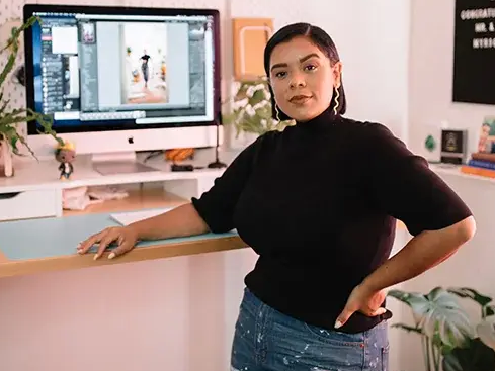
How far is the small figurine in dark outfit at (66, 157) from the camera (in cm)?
222.3
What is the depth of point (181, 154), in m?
2.53
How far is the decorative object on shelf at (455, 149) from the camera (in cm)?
277.3
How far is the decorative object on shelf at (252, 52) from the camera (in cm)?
268.8
